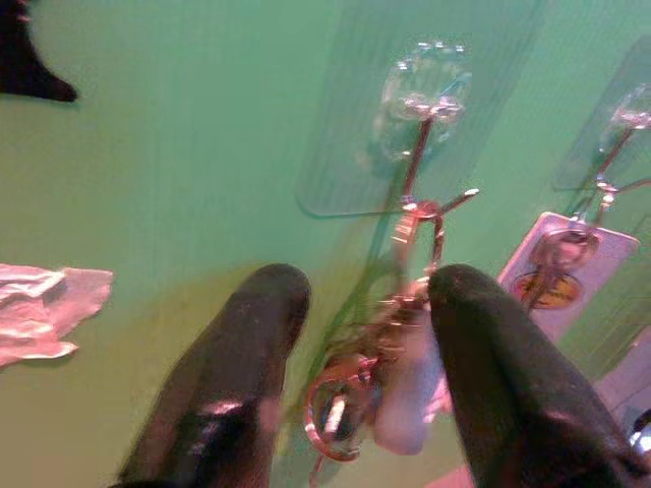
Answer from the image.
the spot at pixel (114, 258) z-depth: 90 mm
the hook at (416, 154) z distance from camera: 114 mm
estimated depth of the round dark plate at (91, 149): not in this picture
